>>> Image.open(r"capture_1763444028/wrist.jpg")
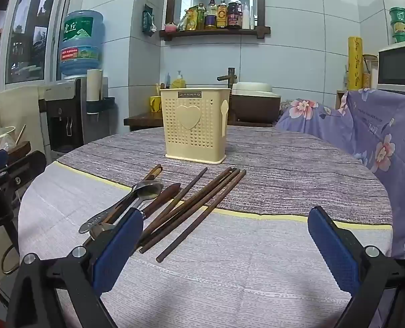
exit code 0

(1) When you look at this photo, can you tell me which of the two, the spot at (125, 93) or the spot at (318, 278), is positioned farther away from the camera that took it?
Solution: The spot at (125, 93) lies farther out.
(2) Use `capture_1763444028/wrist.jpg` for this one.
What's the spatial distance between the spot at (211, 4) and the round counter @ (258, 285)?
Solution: They're about 148 centimeters apart.
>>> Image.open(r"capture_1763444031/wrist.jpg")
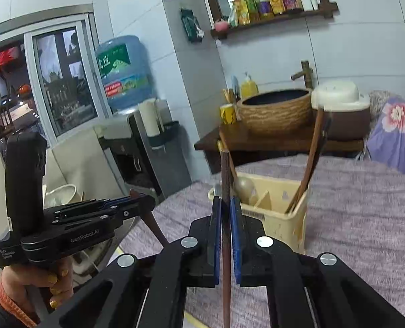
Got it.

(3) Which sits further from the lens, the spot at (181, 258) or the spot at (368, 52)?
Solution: The spot at (368, 52) is the more distant one.
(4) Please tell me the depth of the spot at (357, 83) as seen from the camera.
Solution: About 80 centimeters.
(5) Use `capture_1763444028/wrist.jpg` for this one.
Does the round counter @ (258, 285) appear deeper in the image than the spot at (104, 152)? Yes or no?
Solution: no
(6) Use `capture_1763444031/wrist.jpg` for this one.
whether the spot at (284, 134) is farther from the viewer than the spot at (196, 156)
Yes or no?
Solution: no
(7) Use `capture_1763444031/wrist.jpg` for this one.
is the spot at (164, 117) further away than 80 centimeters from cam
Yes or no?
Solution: yes
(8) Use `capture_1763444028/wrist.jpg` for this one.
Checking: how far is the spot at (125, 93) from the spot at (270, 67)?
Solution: About 93 centimeters.
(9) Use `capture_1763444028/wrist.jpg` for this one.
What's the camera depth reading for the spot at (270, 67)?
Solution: 119 centimeters, roughly.
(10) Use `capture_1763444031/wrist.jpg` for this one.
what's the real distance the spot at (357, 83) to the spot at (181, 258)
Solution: Around 120 centimeters, point to point.
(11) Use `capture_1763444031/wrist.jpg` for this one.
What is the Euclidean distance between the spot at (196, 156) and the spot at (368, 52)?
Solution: roughly 114 centimeters
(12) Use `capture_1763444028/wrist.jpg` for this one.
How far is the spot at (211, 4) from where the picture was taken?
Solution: Maybe 106 centimeters.
